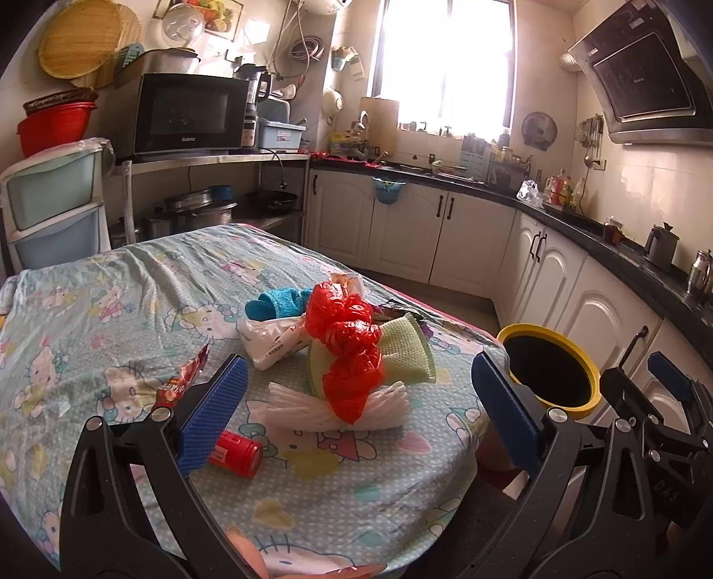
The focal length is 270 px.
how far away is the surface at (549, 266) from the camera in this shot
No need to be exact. about 872 millimetres
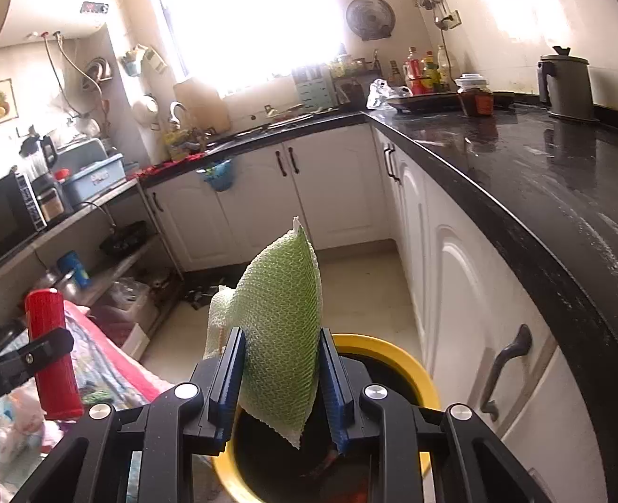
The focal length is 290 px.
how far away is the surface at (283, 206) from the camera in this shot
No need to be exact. about 1436 millimetres
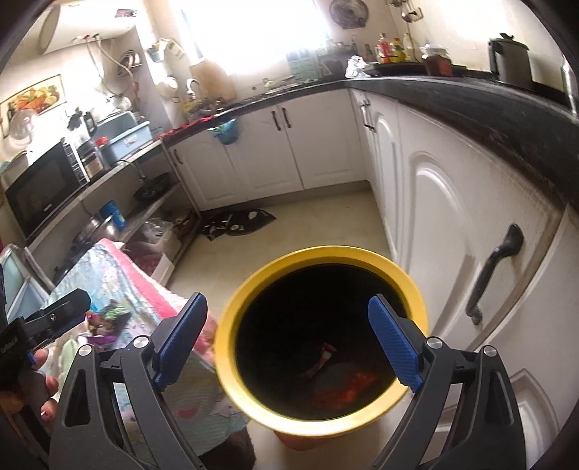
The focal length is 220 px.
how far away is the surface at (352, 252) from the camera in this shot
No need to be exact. about 324 millimetres
